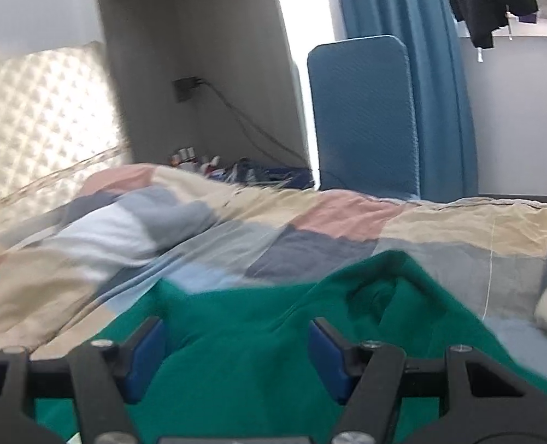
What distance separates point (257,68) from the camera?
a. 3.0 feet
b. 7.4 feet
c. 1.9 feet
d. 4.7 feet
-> d. 4.7 feet
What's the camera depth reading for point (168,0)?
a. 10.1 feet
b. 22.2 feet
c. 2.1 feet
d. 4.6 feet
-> d. 4.6 feet
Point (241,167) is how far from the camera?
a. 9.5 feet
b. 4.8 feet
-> b. 4.8 feet
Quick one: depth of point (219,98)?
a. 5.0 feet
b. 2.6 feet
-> a. 5.0 feet
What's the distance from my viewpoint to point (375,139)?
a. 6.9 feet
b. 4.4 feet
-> b. 4.4 feet
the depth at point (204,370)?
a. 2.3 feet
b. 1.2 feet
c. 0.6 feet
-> b. 1.2 feet
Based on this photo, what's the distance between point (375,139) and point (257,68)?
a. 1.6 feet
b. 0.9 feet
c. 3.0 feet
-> a. 1.6 feet
